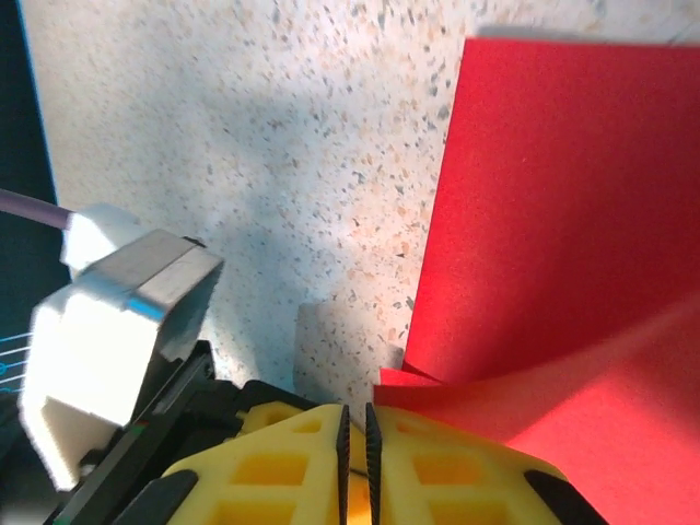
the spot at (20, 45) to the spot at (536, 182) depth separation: 36.2 cm
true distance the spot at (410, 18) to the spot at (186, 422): 14.8 cm
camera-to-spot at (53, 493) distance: 13.4 cm
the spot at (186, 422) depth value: 15.0 cm
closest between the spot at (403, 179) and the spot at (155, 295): The spot at (155, 295)
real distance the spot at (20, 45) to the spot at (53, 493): 52.9 cm
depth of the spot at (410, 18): 11.9 cm
